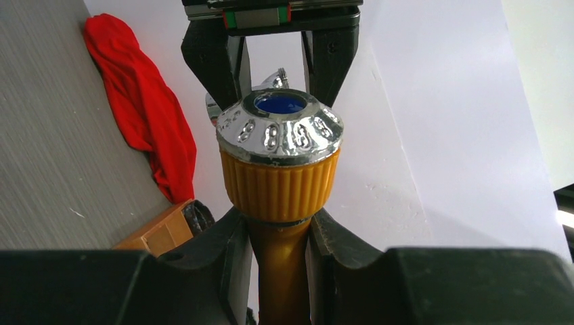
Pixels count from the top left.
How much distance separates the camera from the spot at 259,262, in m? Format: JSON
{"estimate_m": 0.115}
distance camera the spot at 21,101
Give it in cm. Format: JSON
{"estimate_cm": 36.2}
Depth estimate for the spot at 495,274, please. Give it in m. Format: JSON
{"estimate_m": 0.032}
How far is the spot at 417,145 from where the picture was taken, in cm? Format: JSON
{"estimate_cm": 75.7}
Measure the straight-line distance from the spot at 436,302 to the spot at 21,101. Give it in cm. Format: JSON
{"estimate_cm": 48.7}
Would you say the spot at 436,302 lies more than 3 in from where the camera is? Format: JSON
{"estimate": false}
